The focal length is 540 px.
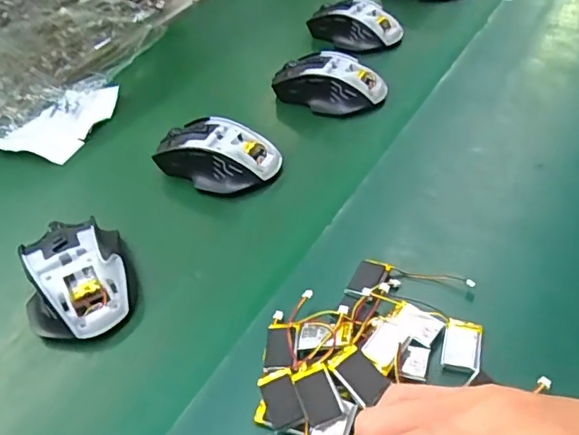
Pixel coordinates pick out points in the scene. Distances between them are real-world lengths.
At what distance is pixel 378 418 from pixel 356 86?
382mm

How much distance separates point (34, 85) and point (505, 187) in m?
0.509

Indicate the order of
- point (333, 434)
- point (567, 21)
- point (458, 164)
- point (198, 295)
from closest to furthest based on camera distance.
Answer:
1. point (333, 434)
2. point (198, 295)
3. point (458, 164)
4. point (567, 21)

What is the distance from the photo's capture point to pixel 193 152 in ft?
1.496

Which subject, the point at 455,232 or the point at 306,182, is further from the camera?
the point at 306,182

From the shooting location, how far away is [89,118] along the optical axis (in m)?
0.574

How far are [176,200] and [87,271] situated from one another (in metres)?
0.112

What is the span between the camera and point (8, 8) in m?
0.575

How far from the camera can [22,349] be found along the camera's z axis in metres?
0.370

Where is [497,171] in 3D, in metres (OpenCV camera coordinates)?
(0.165, -0.036, 0.432)

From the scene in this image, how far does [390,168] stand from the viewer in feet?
1.434

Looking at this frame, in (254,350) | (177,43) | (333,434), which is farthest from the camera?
(177,43)

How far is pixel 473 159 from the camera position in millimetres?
448

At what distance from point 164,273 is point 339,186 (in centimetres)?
16.5

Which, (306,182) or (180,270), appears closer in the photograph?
(180,270)

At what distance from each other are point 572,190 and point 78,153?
0.451m

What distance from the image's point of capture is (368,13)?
62.5cm

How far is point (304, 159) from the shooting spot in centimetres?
48.5

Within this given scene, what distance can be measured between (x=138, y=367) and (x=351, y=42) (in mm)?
428

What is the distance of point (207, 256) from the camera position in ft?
1.339

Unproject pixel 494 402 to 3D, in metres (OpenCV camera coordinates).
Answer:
(0.067, 0.060, 0.177)

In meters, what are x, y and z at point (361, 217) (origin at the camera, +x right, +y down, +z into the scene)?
(0.054, 0.000, 0.405)

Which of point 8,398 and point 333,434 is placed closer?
point 333,434
